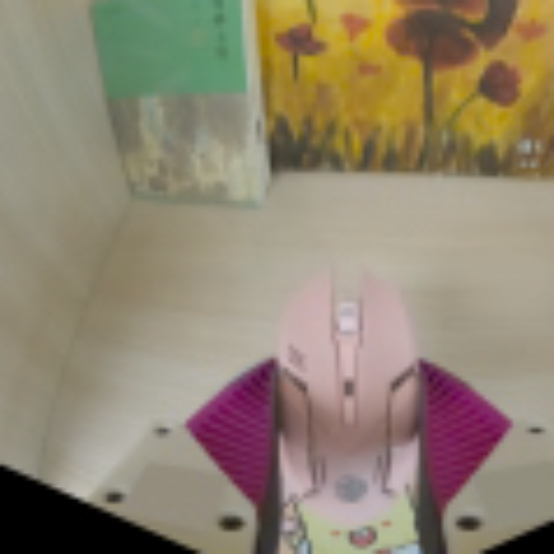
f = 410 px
How far does the camera sit from the point at [505, 360]? Roughly is fine. Tell me briefly.
I'd say 30 cm.

Is it the point at [146, 207] or the point at [304, 39] that's farther from the camera? Tell me briefly.
The point at [146, 207], I'd say.

Identify the one closer to the camera: the point at [374, 393] or the point at [95, 11]. Tell me briefly.
It looks like the point at [374, 393] is nearer.

Give me the range from the camera to the point at [328, 114]. Roughly is fine. Tell me briefly.
Its depth is about 39 cm.

